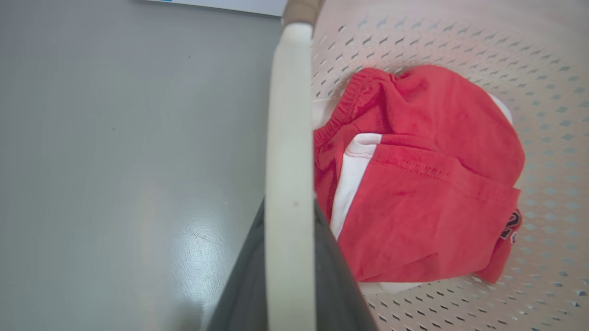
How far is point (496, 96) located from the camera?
0.659ft

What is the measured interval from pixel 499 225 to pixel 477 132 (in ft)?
0.26

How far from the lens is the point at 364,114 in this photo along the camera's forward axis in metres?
0.17

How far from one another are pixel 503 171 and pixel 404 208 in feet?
0.37

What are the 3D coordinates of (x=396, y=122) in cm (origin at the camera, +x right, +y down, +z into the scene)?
(7.6, -2.7, 15.9)

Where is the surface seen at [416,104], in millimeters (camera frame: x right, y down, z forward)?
(92, -41, 160)

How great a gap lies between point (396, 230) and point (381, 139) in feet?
0.22

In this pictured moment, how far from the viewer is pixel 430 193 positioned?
0.512 feet

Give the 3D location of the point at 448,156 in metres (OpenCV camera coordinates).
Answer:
(0.112, -0.003, 0.155)

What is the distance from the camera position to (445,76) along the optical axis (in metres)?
0.17

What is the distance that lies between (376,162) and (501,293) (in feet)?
0.65

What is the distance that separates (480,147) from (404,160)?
8.6 centimetres

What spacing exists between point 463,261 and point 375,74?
16.7cm

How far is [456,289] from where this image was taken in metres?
0.21

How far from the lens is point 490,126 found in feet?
0.60

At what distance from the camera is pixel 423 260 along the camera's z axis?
0.537ft

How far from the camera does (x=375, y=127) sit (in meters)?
0.17

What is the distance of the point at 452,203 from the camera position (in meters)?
0.16
